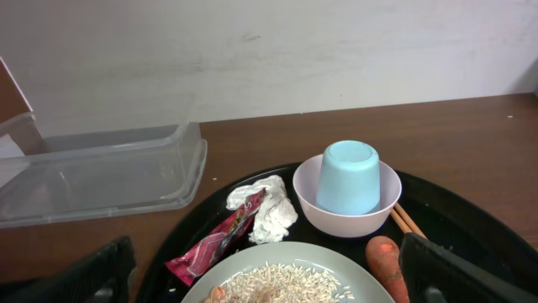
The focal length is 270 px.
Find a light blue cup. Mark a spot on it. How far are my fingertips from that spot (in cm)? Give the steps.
Where the fingertips would meet: at (267, 249), depth: about 9.5 cm
Light blue cup: at (348, 194), depth: about 28.1 cm
Forward = object depth - fingertip depth = 28.1 - 9.5 = 18.6 cm
Right of the fingertips: about 8.1 cm
Down from the fingertips: about 1.0 cm
Straight-line distance = sqrt(forward^2 + right^2 + down^2) = sqrt(18.6^2 + 8.1^2 + 1.0^2) = 20.3 cm
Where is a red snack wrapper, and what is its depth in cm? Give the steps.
Pixel: (187, 266)
Edges: (176, 275), (255, 213)
Size in the image = sqrt((255 - 176)^2 + (275 - 213)^2) = 100 px
Real size: about 10.6 cm
Distance = focal length * real size / size in the image = 270 * 10.6 / 100 = 28.6 cm
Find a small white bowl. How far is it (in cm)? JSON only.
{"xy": [346, 226], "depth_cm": 28.2}
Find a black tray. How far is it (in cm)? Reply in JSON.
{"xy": [460, 227], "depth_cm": 30.0}
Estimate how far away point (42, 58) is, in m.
0.560
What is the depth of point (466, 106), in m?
0.570
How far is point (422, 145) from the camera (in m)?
0.460
